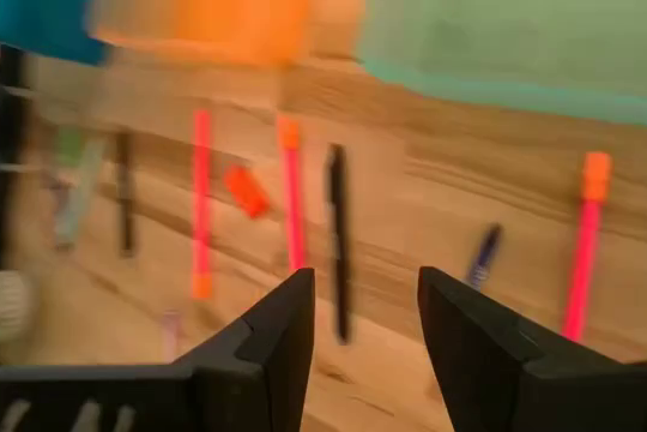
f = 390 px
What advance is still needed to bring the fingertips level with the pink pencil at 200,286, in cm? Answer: 21.8
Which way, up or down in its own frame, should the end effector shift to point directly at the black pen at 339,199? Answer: down
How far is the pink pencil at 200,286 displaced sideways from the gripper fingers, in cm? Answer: left 13.6
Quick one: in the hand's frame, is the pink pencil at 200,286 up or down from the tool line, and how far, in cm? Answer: down 13.1
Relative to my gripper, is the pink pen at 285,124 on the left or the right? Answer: left
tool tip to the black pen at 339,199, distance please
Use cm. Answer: 18.1
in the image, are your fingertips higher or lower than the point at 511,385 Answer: higher
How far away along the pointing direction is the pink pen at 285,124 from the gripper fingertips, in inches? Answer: 8.8
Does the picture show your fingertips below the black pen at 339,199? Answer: yes
